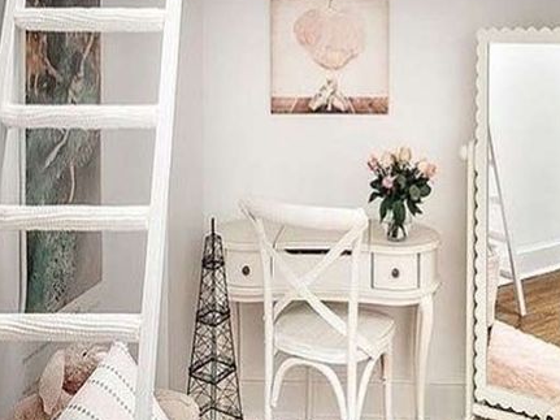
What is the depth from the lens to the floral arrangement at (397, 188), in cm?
360.9
